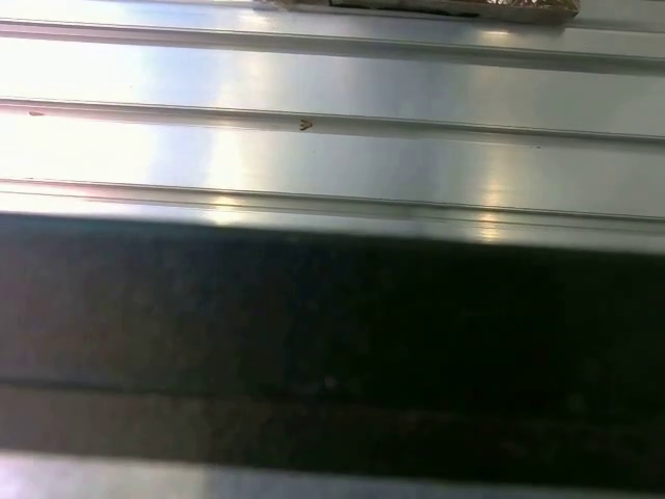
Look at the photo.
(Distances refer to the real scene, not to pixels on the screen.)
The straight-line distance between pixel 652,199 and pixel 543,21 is 10.0 centimeters.
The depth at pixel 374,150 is 19.8 centimeters.
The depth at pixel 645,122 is 19.7 centimeters.
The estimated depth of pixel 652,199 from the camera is 19.1 centimeters.
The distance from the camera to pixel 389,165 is 19.7 centimeters.
